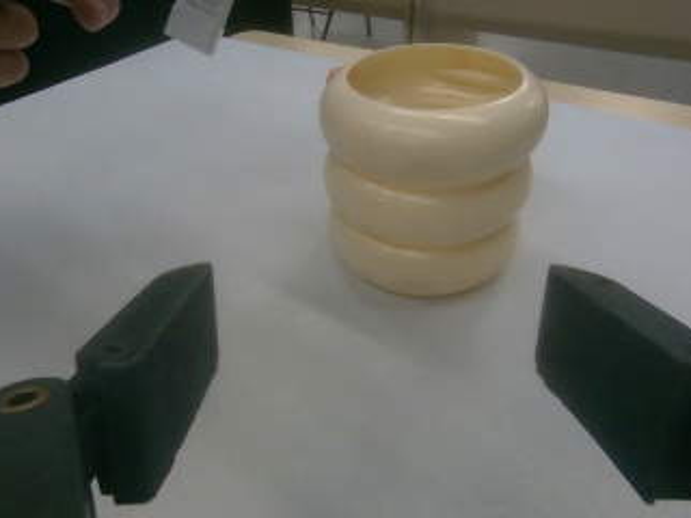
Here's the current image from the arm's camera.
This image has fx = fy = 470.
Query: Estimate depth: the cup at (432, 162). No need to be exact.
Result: 19 centimetres.
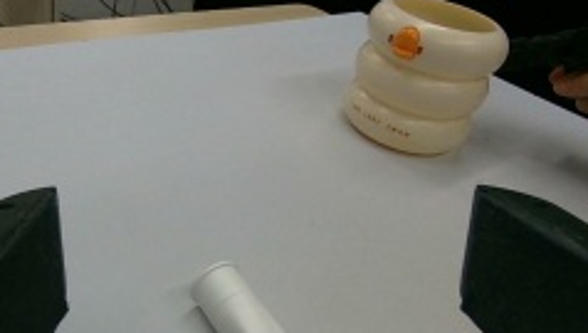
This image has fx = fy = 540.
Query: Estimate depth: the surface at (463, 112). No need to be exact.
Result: 42 centimetres.
